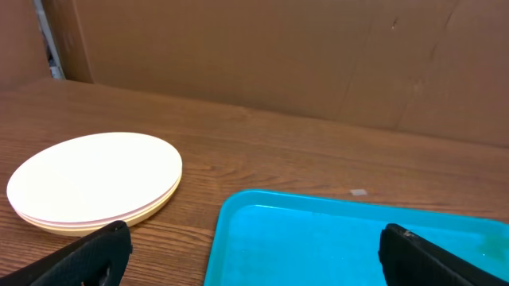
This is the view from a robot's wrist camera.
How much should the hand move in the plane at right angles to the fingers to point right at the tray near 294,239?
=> 4.7 centimeters right, then 15.9 centimeters down
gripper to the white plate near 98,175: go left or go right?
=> Left
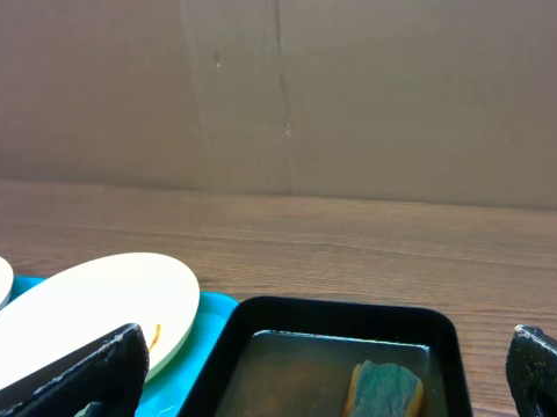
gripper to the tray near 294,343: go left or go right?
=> Left
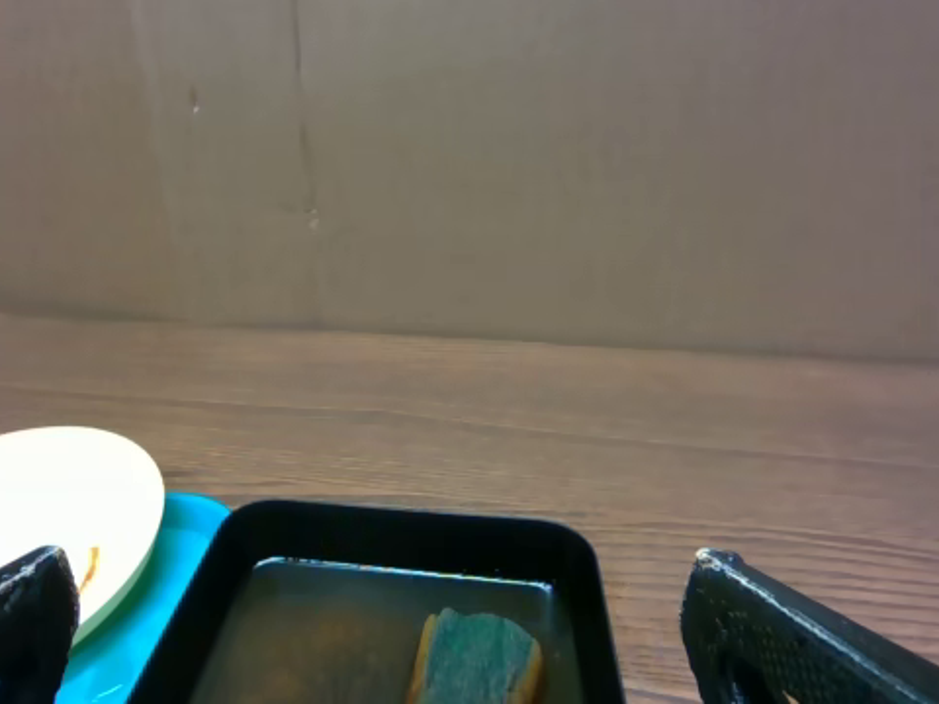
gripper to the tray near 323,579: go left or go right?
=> Left
